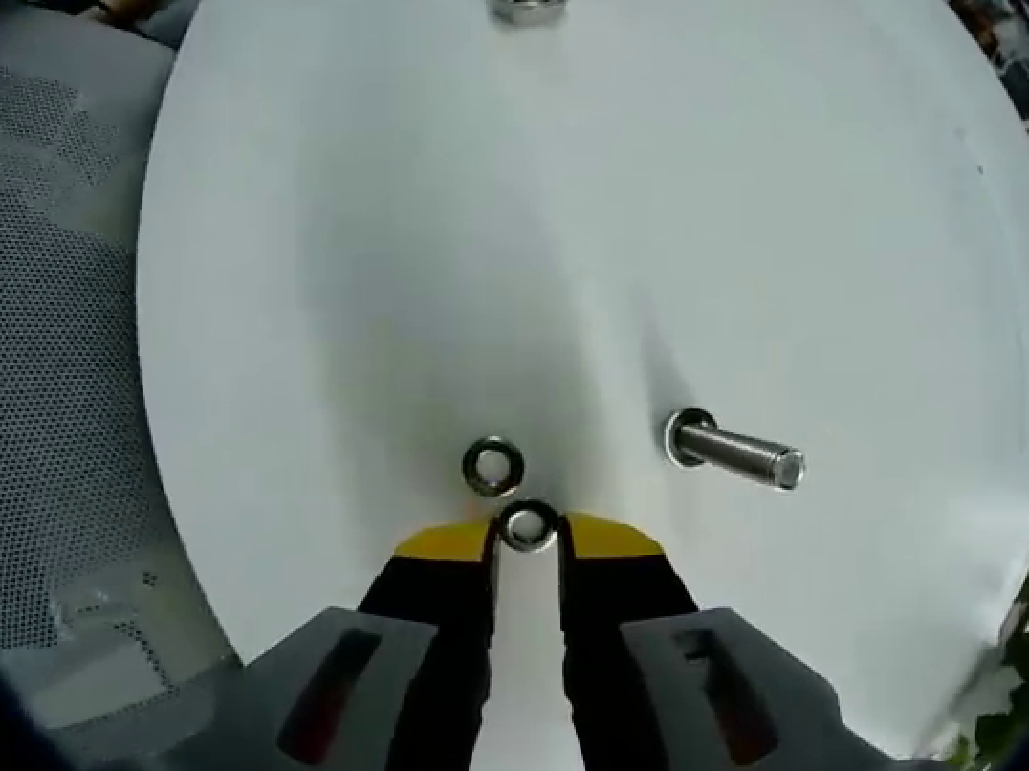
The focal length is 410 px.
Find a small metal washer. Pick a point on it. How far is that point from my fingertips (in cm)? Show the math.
Where the fingertips would meet: pixel (546, 504), depth: about 12.8 cm
Small metal washer: pixel (492, 488), depth: about 12.1 cm
Forward = object depth - fingertip depth = 12.1 - 12.8 = -0.7 cm
Right of the fingertips: about -1.8 cm
Down from the fingertips: about -0.8 cm
Total distance = sqrt(forward^2 + right^2 + down^2) = sqrt((-0.7)^2 + (-1.8)^2 + (-0.8)^2) = 2.1 cm
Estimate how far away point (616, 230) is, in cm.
13.0
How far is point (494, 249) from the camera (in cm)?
13.0
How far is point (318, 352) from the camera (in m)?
0.128
